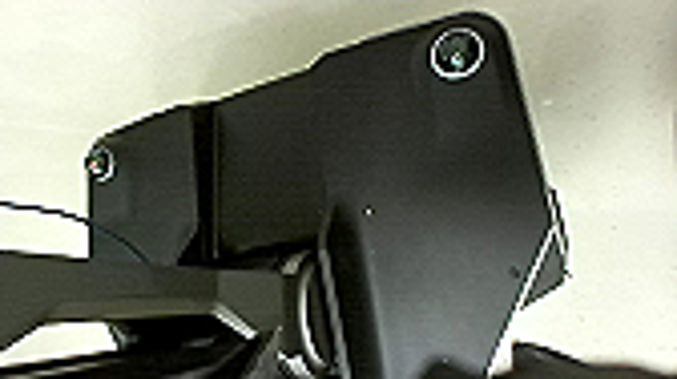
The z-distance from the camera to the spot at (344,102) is 42.5cm.
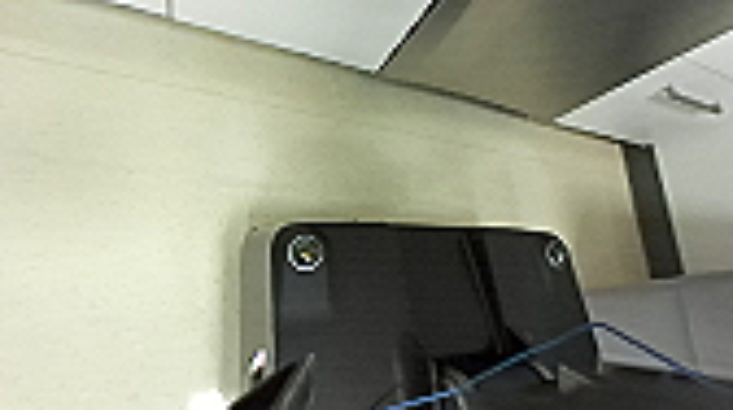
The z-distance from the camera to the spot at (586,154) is 144.2cm.
